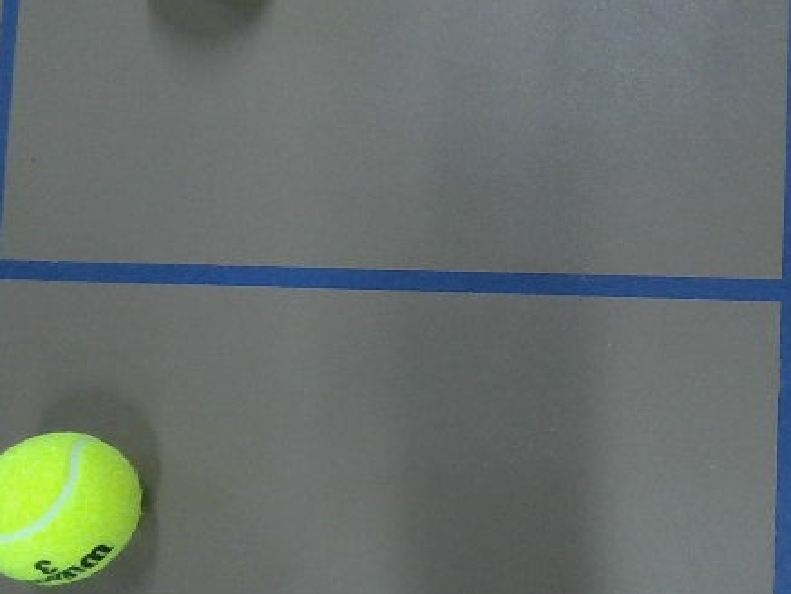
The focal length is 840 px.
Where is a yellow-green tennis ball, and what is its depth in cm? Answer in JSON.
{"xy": [57, 506], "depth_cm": 35.6}
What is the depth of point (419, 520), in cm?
40.0
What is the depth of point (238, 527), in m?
0.41
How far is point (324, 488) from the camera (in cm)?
40.6
